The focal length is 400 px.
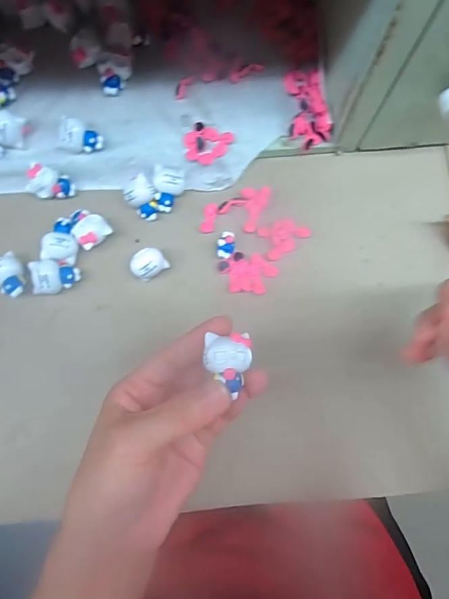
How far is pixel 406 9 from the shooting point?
0.207 m

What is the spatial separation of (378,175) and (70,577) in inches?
13.55

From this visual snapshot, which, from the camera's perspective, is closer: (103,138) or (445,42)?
(445,42)

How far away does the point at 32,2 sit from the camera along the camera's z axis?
1.060 ft

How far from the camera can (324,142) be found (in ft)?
1.062

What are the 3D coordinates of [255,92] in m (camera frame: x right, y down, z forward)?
(0.025, -0.170, 0.328)

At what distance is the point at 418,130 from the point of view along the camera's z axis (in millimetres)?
317

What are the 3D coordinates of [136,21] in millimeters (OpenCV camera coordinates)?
(-72, -227, 327)

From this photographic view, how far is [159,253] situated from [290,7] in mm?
240

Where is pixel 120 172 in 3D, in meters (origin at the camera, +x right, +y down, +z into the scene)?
(-0.086, -0.105, 0.330)

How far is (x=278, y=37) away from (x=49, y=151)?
0.212 m

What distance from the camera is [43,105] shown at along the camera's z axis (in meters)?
0.322

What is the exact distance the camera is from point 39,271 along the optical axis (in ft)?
0.973

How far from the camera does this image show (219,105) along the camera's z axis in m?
0.326

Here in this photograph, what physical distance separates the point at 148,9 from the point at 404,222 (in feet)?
0.896

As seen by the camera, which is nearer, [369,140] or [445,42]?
[445,42]

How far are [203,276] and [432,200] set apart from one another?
0.198m

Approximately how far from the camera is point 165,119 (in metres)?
0.325

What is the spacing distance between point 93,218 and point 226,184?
0.362 feet

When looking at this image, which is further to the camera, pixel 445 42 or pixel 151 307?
pixel 151 307

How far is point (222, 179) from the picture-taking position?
0.333 m
